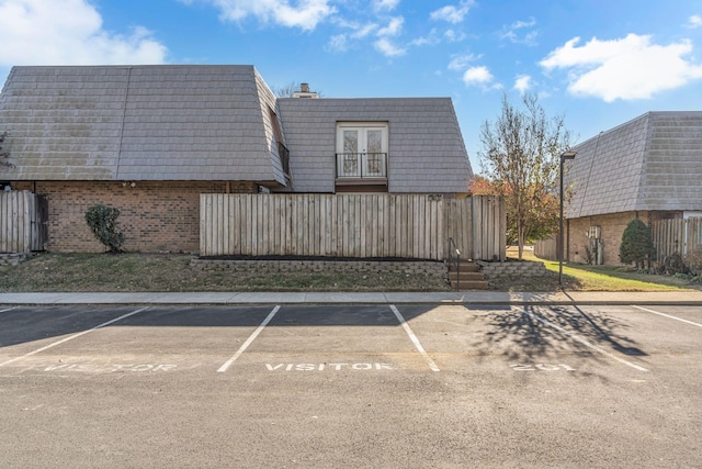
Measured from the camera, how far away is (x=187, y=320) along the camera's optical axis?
353 inches

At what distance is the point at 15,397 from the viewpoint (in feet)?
16.1

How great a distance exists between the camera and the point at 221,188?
16.3 meters

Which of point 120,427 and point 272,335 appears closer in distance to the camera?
point 120,427

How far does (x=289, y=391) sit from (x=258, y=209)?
967 cm

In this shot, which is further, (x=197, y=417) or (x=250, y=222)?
(x=250, y=222)

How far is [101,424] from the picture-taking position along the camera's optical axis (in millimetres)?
4203

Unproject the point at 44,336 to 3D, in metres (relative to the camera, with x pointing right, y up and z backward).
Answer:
(-5.44, -1.81, -7.68)

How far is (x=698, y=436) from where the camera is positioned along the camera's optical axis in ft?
12.9

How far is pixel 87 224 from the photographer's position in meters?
16.0

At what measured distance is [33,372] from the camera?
5.73m

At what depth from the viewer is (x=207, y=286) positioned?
1245 centimetres

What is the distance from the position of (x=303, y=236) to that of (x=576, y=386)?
32.9 feet

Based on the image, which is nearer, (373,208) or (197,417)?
(197,417)

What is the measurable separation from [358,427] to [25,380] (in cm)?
436

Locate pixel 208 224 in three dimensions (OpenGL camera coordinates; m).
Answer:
(-4.60, 0.32, -14.01)

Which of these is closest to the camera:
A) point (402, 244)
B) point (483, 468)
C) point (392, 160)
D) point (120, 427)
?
point (483, 468)

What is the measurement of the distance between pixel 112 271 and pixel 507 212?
1354 centimetres

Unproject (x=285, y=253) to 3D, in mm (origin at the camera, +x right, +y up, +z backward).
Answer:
(-2127, -608, -14102)

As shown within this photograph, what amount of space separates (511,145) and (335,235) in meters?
7.35

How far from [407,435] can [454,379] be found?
169 cm

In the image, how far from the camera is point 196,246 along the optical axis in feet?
53.0

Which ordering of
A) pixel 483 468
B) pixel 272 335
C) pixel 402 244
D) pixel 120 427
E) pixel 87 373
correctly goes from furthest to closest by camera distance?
pixel 402 244 > pixel 272 335 > pixel 87 373 > pixel 120 427 > pixel 483 468
